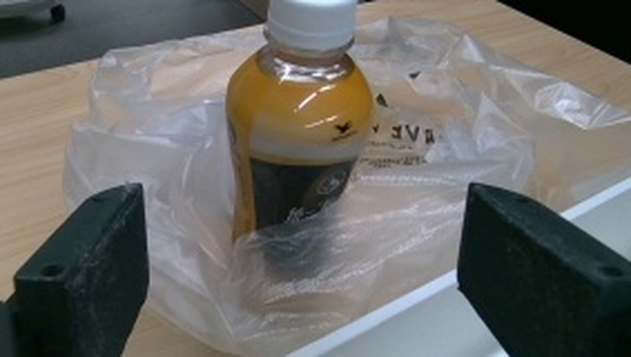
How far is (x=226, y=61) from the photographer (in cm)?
30.6

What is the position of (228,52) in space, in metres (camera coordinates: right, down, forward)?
(-0.056, -0.080, 0.304)

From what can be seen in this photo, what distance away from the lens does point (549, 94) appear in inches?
12.72

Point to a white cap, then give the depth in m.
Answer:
(313, 1), 0.155 m

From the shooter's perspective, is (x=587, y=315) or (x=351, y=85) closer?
(x=587, y=315)

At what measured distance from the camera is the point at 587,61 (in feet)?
1.756

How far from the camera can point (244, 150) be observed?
18.4 cm

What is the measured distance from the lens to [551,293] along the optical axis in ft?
0.261

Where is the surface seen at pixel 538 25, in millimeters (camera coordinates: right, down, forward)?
(250, -174, 590)

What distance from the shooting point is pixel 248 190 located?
0.198 m

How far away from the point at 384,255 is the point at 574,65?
0.436 m

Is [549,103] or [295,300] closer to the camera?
[295,300]

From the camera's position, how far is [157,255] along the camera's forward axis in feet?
0.575

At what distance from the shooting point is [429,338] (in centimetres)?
20.7

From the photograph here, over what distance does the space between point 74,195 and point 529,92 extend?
278 millimetres

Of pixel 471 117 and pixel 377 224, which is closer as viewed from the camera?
pixel 377 224

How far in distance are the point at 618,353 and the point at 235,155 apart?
0.475ft

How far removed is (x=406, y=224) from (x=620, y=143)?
0.598 feet
